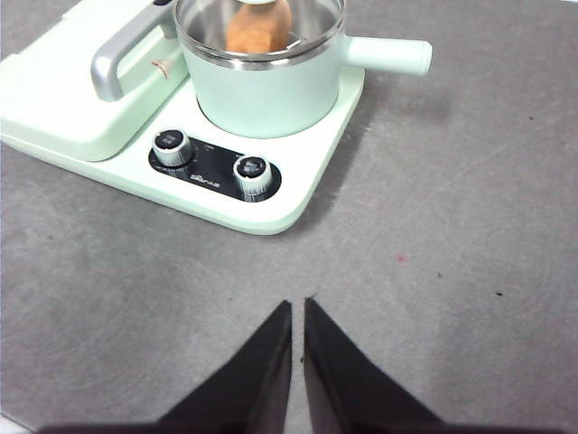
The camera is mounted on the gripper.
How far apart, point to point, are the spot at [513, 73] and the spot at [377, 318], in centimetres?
Around 39.2 cm, point to point.

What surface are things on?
A grey, speckled tabletop

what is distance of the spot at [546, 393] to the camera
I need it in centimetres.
It's roughly 32.0 cm from the lens.

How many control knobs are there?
Two knobs

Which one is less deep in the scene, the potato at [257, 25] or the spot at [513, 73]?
Closer: the potato at [257, 25]

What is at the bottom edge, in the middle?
Dark gripper fingers

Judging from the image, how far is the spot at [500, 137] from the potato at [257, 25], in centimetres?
~30.1 cm

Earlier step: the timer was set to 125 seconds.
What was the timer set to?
The timer was set to 125 seconds.

